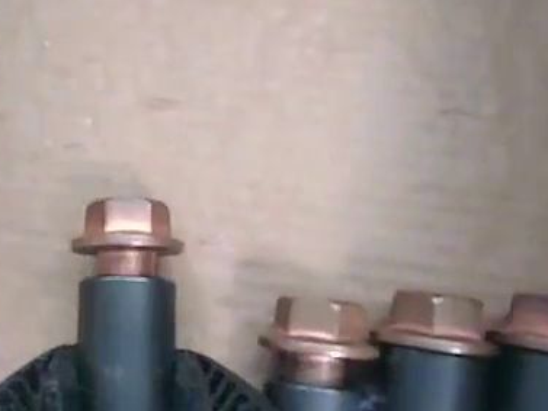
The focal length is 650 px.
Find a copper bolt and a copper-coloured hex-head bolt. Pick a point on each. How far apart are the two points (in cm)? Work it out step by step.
Copper bolt: pixel (319, 336), depth ≈ 11.7 cm
Copper-coloured hex-head bolt: pixel (127, 230), depth ≈ 11.9 cm
Offset across the image ≈ 3.9 cm
Depth offset = 11.9 - 11.7 = 0.2 cm
Straight-line distance = sqrt(offset across the image^2 + depth offset^2) = sqrt(3.9^2 + 0.2^2) = 3.9 cm
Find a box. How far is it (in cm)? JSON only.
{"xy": [359, 96], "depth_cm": 14.2}
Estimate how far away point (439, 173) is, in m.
0.14
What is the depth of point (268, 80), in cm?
14.5
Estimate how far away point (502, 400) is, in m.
0.12
